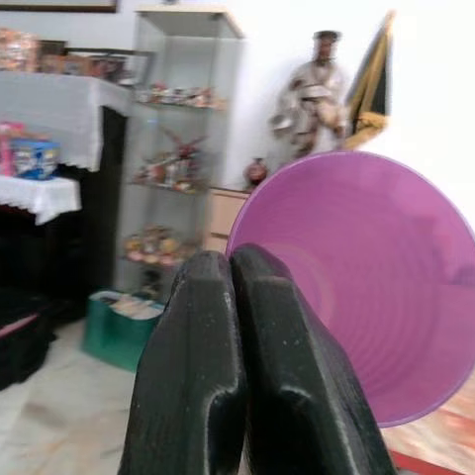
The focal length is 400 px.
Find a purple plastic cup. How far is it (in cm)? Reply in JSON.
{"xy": [378, 249], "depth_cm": 14.1}
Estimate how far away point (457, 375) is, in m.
0.109
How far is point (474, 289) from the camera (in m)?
0.116
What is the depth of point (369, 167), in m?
0.124
